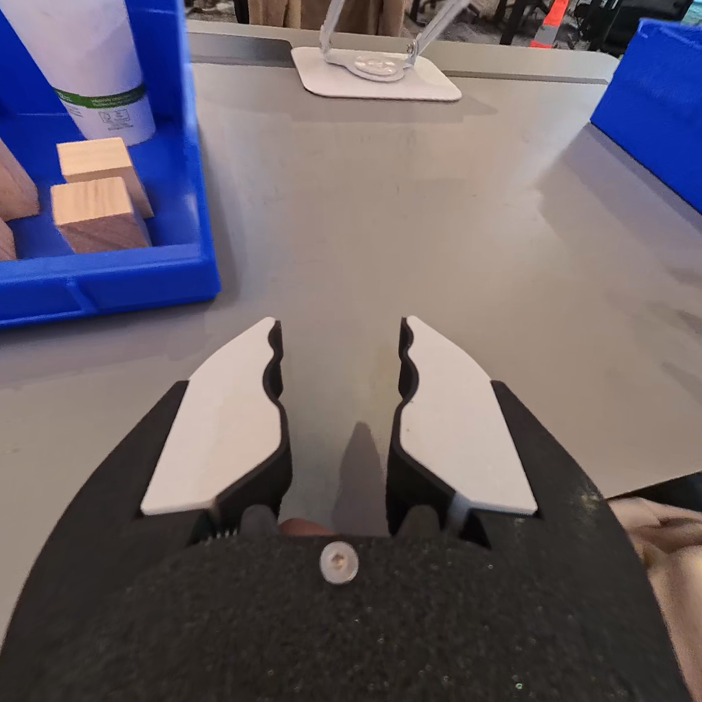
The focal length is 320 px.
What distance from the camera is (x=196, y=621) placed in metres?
0.04

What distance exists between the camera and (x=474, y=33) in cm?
332.2

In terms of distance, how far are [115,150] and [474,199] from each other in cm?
30.0

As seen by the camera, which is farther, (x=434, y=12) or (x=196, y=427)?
(x=434, y=12)

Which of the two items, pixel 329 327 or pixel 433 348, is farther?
pixel 329 327

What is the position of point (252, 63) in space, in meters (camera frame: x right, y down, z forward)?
(-0.137, -0.397, 0.422)

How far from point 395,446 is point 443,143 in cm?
40.6

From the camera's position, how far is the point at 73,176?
194mm

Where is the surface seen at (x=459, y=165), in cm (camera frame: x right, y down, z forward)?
(11.8, -20.4, 34.4)

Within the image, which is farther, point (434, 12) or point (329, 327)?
point (434, 12)

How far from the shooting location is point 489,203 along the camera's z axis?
31.0 cm

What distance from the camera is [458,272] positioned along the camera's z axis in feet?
0.83

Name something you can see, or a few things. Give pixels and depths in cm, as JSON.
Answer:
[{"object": "grey table", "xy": [375, 210], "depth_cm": 28.1}, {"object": "blue bin", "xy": [90, 288], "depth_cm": 15.0}]

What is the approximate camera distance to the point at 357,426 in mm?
176

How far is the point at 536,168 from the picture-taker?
360 millimetres

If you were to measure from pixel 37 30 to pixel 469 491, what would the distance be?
1.217 feet

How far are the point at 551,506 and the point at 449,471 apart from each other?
0.02m

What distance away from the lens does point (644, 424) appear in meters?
0.20
